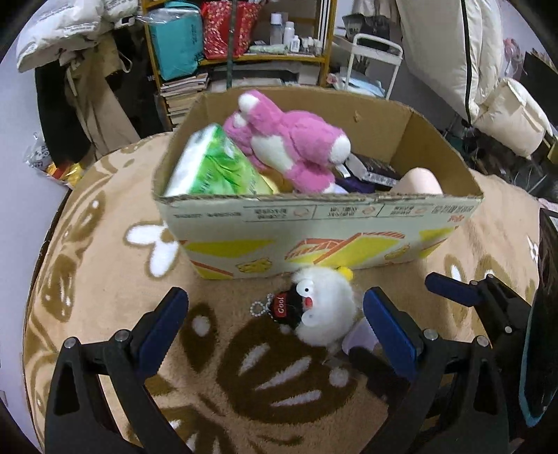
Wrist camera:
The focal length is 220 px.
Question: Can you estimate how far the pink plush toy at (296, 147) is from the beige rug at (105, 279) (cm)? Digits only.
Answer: 23.3

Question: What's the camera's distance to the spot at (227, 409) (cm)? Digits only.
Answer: 12.7

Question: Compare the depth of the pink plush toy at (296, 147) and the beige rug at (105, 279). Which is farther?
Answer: beige rug

